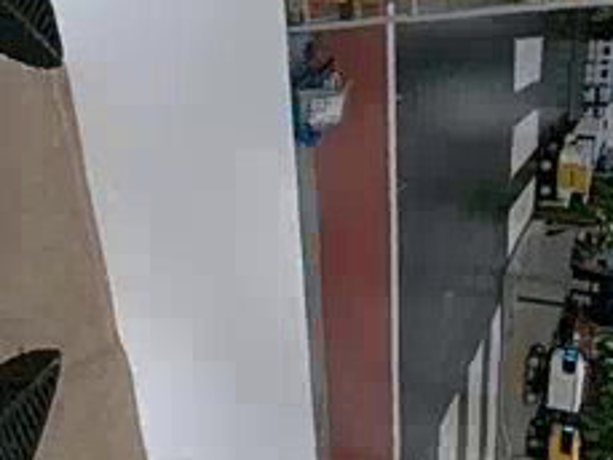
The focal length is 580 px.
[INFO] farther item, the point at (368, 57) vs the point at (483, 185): The point at (483, 185)
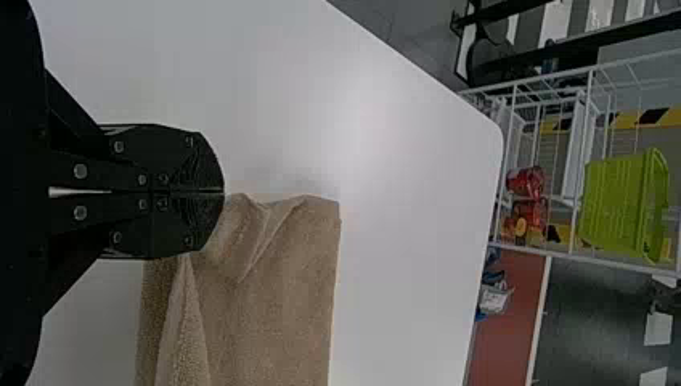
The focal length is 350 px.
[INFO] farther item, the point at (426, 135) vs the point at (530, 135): The point at (530, 135)
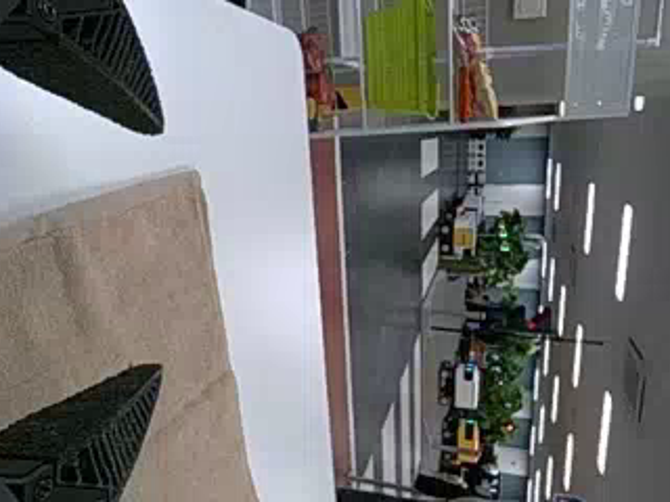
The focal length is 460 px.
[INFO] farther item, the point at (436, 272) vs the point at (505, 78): The point at (436, 272)
